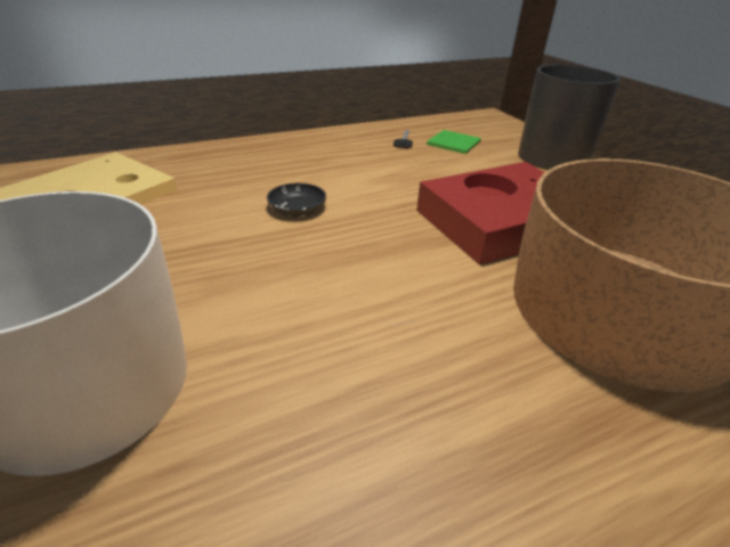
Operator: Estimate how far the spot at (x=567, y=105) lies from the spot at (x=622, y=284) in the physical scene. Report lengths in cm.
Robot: Around 29 centimeters
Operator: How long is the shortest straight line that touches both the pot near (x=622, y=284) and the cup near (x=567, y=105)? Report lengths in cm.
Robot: Around 15 centimeters
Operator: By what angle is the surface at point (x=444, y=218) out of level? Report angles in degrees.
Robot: Around 90 degrees
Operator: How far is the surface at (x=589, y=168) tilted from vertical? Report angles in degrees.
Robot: Around 1 degree
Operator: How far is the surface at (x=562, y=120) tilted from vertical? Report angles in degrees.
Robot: Around 0 degrees
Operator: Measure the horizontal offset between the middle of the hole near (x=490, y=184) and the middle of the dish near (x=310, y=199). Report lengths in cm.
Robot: Around 17 centimeters
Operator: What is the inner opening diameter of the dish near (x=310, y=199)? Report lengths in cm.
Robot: Around 5 centimeters
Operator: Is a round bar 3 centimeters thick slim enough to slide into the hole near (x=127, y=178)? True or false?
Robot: False
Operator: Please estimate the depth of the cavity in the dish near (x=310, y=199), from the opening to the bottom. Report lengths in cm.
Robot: Around 1 centimeter
